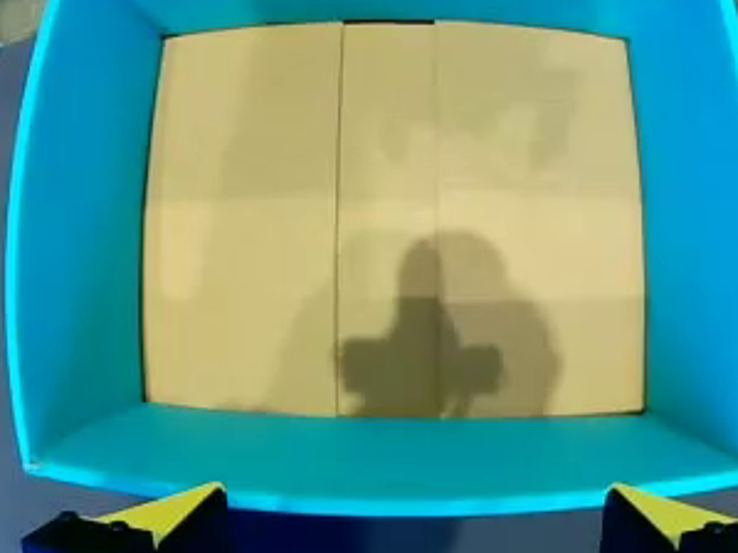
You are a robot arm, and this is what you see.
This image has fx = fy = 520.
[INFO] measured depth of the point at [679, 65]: 25.6 cm
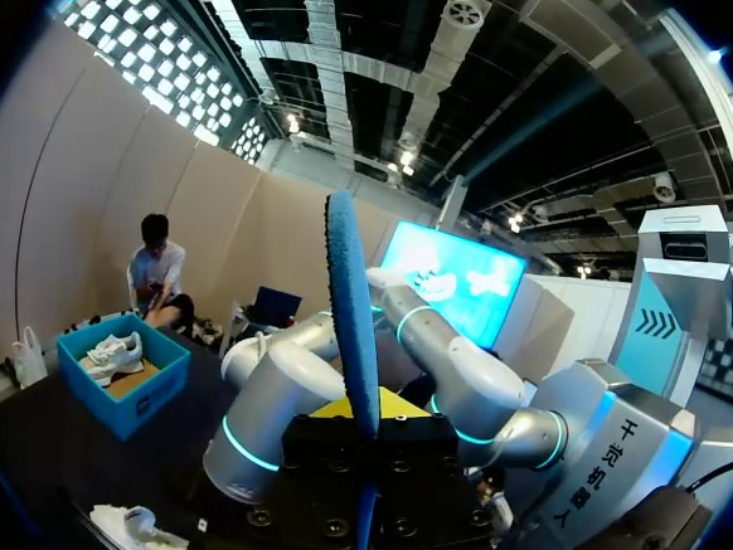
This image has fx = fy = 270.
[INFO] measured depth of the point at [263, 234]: 250.3 cm
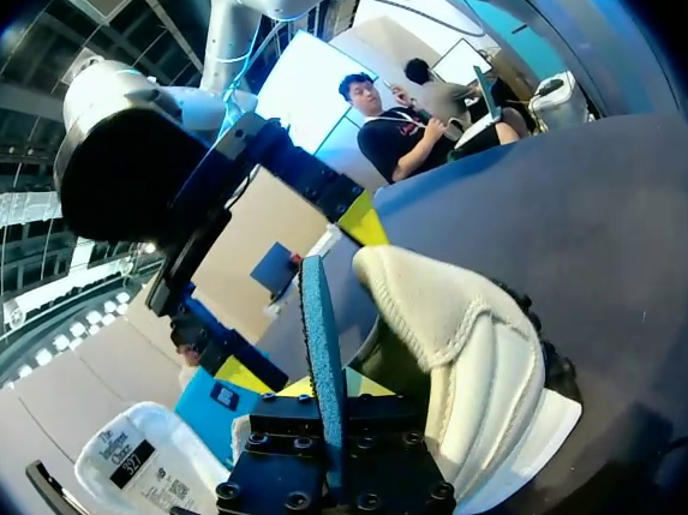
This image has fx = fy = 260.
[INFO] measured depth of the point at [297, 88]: 146.6 cm
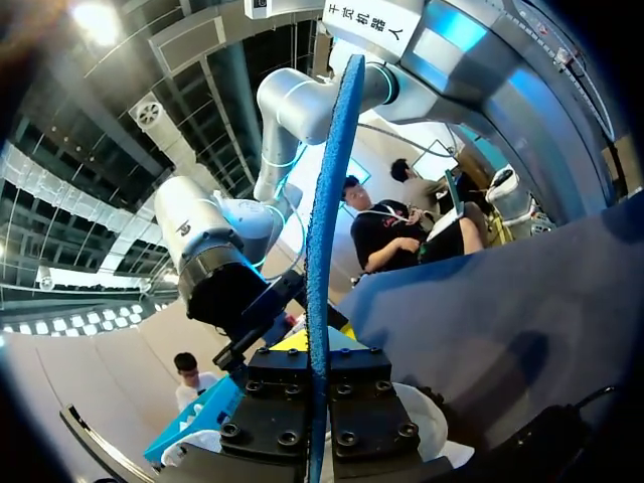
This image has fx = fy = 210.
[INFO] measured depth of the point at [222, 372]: 202.3 cm
